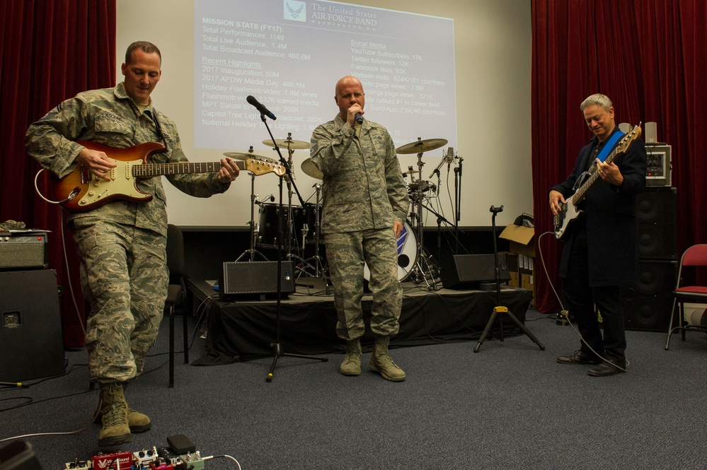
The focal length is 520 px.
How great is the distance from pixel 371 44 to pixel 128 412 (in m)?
4.50

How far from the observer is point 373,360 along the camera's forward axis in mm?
3172

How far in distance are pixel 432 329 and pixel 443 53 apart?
3293mm

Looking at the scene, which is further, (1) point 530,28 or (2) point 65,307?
(1) point 530,28

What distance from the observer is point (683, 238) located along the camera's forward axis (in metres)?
4.64

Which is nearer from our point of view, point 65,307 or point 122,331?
point 122,331

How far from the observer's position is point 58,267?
408 centimetres

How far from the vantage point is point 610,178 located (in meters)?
2.87

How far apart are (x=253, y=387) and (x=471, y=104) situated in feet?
14.2

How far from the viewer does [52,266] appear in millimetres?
4055

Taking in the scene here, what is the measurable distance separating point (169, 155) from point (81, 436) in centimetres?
129

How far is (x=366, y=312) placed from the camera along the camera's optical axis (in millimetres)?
3934

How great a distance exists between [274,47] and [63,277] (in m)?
2.88

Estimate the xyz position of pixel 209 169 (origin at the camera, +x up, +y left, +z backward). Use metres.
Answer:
(0.31, 0.68, -2.46)

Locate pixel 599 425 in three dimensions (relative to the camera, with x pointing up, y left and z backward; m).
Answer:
(-0.82, -1.06, -2.23)

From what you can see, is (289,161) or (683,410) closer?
(683,410)

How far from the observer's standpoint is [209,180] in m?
2.49

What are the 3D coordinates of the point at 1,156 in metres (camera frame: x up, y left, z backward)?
(0.60, 2.70, -3.98)

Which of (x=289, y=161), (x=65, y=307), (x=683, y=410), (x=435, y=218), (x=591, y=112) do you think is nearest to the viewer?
(x=683, y=410)

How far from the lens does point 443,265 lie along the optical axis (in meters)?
6.09

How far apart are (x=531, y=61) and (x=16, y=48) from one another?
5.18 meters

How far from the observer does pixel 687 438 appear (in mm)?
2061

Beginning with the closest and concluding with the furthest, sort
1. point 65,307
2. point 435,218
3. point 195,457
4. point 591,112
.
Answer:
1. point 195,457
2. point 591,112
3. point 65,307
4. point 435,218
